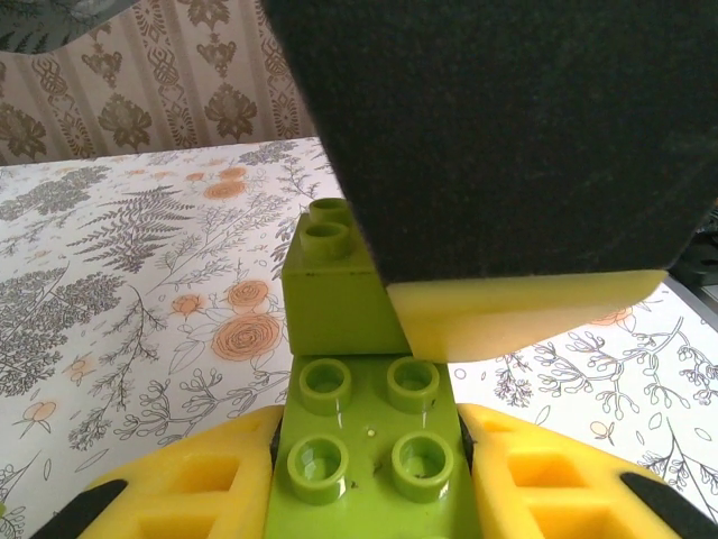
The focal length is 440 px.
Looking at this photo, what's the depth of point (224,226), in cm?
~36.3 centimetres
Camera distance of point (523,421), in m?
~0.081 metres
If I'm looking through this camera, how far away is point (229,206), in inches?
~15.5 inches
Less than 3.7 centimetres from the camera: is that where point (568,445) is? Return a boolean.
false
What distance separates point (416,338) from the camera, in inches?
~2.7 inches
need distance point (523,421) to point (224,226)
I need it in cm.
~32.3 centimetres
